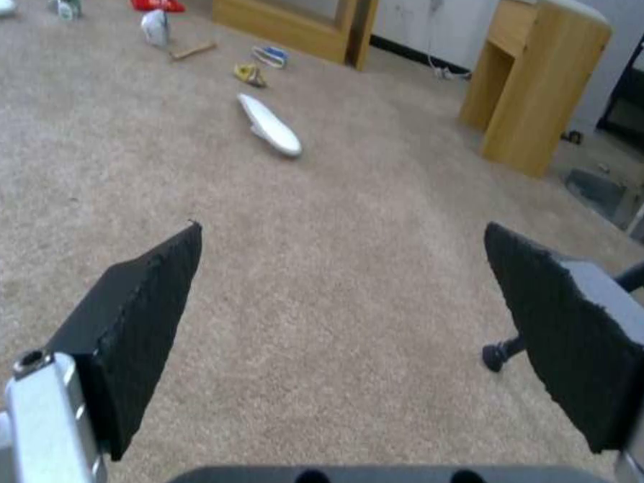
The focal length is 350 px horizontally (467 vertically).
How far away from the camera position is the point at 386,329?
0.515 meters

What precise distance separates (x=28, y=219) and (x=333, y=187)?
1.726 feet

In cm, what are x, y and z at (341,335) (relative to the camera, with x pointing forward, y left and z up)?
(48.3, -2.6, -9.8)

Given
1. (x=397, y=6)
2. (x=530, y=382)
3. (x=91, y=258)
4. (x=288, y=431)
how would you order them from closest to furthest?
1. (x=288, y=431)
2. (x=91, y=258)
3. (x=530, y=382)
4. (x=397, y=6)

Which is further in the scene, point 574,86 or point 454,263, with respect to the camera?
point 574,86

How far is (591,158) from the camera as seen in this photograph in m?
1.699

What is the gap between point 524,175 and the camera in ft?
3.977

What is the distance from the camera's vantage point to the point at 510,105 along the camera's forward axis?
1.129 metres

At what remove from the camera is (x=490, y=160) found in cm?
121.0

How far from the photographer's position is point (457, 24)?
2.123 meters

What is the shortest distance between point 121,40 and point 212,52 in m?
0.276

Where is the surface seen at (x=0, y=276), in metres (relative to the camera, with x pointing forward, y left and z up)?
(0.392, 0.378, -0.031)

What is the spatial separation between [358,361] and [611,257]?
89.7cm

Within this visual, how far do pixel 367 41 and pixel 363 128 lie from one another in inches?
23.80

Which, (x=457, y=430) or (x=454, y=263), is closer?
(x=457, y=430)

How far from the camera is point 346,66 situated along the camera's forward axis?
1545mm

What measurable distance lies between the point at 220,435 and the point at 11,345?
22.8 centimetres

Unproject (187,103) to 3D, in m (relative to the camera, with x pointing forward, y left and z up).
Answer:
(0.839, 0.335, 0.258)

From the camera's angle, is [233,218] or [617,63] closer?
[233,218]

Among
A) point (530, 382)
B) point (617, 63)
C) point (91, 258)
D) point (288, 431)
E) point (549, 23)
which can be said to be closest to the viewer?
point (288, 431)

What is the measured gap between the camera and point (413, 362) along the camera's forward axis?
487mm

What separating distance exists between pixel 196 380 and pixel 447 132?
118.7 cm

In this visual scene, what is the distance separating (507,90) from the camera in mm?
1115
